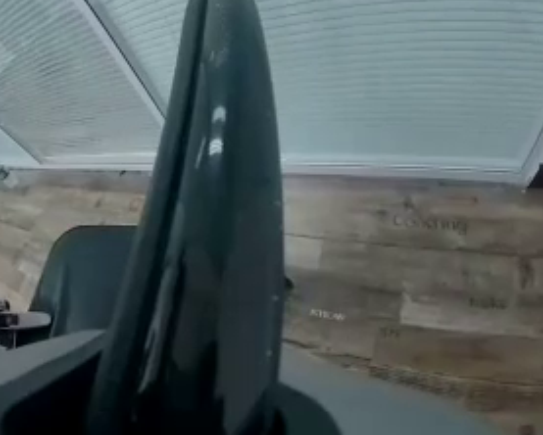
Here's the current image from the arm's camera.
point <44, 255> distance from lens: 1178 mm
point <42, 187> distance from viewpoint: 1418 mm
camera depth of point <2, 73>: 839 mm
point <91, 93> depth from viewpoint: 930 mm
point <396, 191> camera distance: 1019 mm
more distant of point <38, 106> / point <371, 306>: Point <38, 106>
